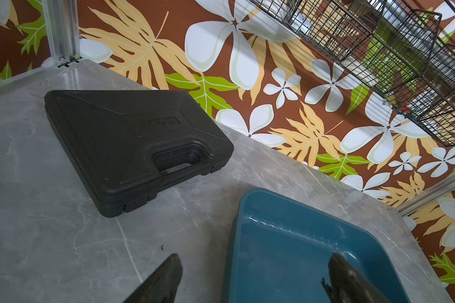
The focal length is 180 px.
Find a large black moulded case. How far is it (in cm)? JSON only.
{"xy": [129, 136], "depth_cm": 26.7}
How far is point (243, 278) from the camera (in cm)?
28.0
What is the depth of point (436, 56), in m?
0.393
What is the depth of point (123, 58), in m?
0.446
